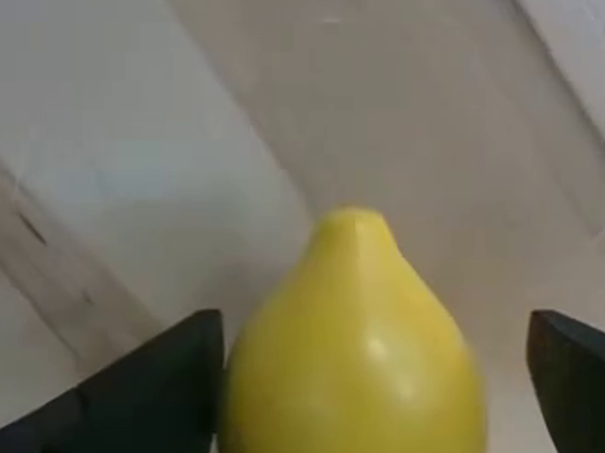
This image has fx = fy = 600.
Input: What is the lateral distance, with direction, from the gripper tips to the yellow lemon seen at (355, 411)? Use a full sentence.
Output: To be in line with the yellow lemon seen at (355, 411), the fingertips should slide 0.008 meters to the left.
